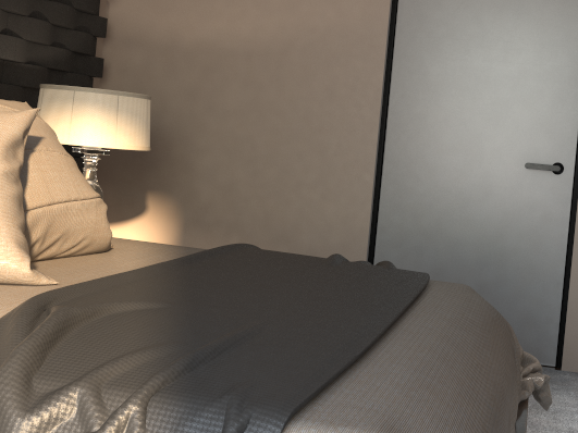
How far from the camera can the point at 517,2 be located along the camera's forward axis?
4.52 meters

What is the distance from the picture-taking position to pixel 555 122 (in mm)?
4501

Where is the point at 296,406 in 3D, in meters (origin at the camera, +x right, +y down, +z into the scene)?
(0.01, 0.28, 1.43)

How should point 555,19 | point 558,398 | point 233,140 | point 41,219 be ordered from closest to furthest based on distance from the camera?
point 41,219 → point 558,398 → point 555,19 → point 233,140

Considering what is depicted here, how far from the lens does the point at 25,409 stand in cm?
145

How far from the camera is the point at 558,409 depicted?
12.4 ft

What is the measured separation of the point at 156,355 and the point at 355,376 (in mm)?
333

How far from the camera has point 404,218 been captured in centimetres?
473

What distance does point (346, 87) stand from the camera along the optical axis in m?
4.73

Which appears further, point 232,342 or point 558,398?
point 558,398

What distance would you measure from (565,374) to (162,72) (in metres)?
2.50

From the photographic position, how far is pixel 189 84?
4.95 metres

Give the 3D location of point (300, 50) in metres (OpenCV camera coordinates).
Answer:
(0.06, -0.83, 4.78)

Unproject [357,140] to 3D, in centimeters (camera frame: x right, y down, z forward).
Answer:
(34, -37, 472)

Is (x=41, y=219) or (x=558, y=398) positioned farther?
(x=558, y=398)

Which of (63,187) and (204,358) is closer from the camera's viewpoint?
(204,358)

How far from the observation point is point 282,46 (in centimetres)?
480

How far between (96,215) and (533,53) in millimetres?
2676

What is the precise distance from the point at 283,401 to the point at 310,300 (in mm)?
677

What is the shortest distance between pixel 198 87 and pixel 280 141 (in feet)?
1.67

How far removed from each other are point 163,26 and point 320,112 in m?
0.93

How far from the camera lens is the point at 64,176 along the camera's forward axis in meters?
2.50

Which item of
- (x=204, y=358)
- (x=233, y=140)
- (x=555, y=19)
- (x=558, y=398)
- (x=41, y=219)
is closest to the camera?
(x=204, y=358)
